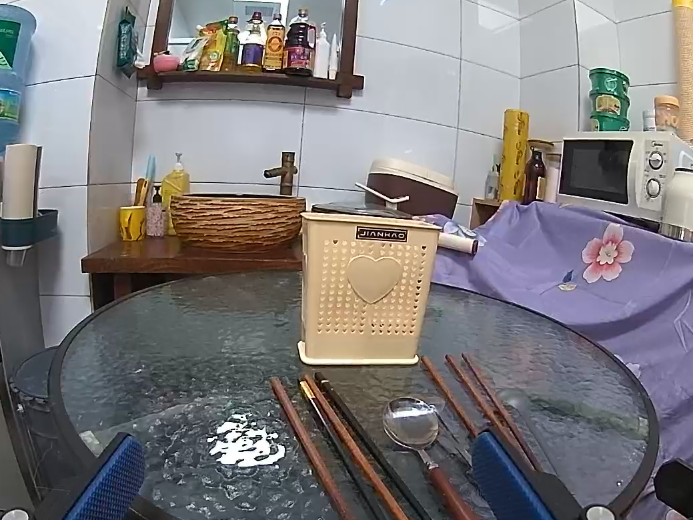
Length of the straight line joining the basin counter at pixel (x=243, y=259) and the cream utensil holder at pixel (x=365, y=294), in inches? 23.8 inches
Give me the range from the camera to the basin counter. Use inches. 38.2 inches
How far is the wooden-handled spoon at pixel (x=421, y=434) to the microwave at pixel (x=617, y=170), in inches? 41.8 inches
